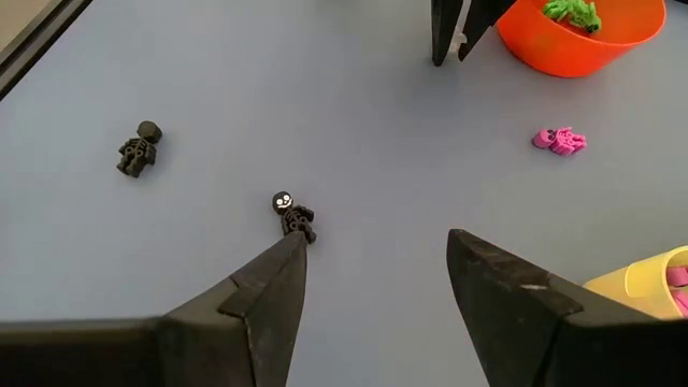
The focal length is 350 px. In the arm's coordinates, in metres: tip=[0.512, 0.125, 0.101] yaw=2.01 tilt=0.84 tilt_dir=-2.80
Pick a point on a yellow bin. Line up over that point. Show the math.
Yellow bin: pixel (634, 285)
Spot straight below the gripper: (345, 306)
Gap right in the picture ≈ 0.131 m
Gap up in the picture ≈ 0.002 m
Picture right, in the arm's axes = (cos(yaw), sin(yaw)) = (cos(2.01), sin(2.01)) = (-0.425, 0.905)
Picture up, in the arm's axes = (-sin(yaw), cos(yaw)) = (-0.905, -0.425)
Move = gap right · picture right + gap up · picture up = 0.131 · (-0.425, 0.905) + 0.002 · (-0.905, -0.425) = (-0.057, 0.118) m
Goal = tip + move = (0.512, 0.125) + (-0.057, 0.118) = (0.455, 0.243) m
Length of the move = √((-0.057)² + 0.118²) = 0.131 m
Lined up to begin with (within 0.02 m)? 0.131 ≥ 0.02, so no
